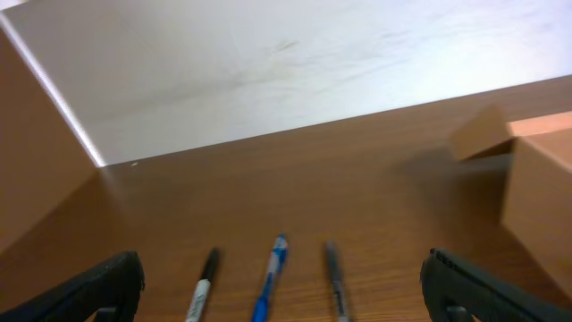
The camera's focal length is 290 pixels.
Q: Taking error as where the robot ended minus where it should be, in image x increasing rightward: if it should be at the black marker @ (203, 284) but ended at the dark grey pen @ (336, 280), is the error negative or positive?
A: positive
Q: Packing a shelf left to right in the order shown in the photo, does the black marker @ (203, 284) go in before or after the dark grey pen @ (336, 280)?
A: before
